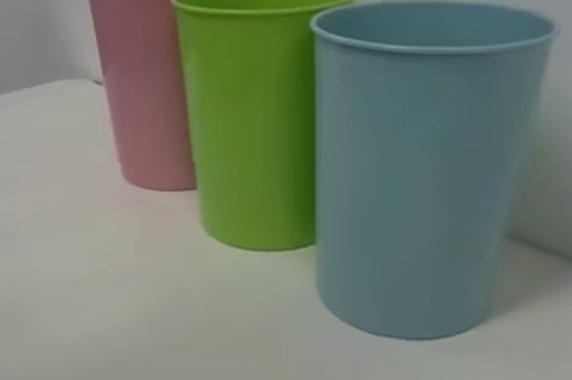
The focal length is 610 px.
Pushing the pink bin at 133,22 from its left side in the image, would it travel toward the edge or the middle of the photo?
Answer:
The middle
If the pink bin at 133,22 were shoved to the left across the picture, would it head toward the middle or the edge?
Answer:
The edge
